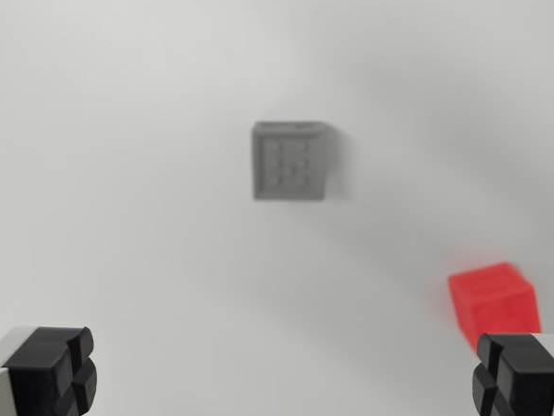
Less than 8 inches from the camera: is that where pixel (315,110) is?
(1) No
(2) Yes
1

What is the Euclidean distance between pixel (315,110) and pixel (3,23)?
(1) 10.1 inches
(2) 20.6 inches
1

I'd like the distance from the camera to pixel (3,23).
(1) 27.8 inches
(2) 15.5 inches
2

